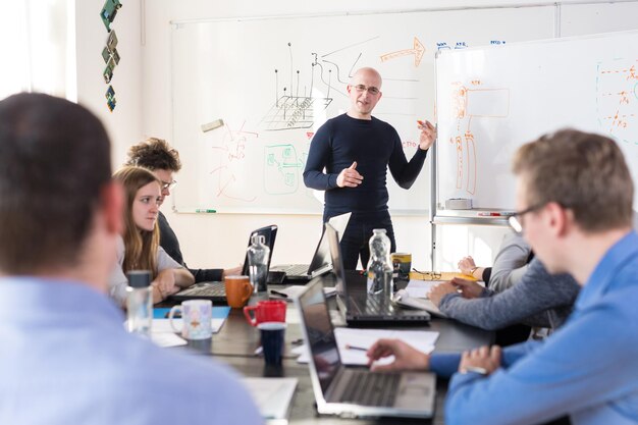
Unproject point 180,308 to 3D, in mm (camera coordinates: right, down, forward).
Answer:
(-378, 262, 1789)

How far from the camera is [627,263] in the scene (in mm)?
1028

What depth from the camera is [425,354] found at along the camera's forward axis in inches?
56.4

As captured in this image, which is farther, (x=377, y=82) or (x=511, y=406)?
(x=377, y=82)

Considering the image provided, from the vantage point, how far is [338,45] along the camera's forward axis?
414 cm

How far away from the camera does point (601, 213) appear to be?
1065mm

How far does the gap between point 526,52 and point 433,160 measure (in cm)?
79

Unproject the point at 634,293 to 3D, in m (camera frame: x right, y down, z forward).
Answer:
(0.47, 0.12, 0.98)

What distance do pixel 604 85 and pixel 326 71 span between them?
5.41 feet

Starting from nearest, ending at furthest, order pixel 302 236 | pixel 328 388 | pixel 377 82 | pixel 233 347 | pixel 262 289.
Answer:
pixel 328 388
pixel 233 347
pixel 262 289
pixel 377 82
pixel 302 236

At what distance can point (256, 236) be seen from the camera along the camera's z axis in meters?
2.37

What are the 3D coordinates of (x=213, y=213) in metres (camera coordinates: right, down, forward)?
(-0.71, 0.01, 4.38)

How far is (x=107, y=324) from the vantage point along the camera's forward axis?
591 mm

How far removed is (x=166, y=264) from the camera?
2.54 m

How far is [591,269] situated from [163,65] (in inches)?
150

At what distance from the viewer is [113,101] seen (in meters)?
4.09

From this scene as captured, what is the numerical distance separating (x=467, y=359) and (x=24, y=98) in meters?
0.98

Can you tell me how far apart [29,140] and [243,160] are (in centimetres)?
372

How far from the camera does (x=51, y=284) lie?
589 millimetres

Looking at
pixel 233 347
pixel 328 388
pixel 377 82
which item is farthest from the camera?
pixel 377 82

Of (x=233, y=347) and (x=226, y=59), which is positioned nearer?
(x=233, y=347)

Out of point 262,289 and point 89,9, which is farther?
point 89,9

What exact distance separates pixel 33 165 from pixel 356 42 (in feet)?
12.1
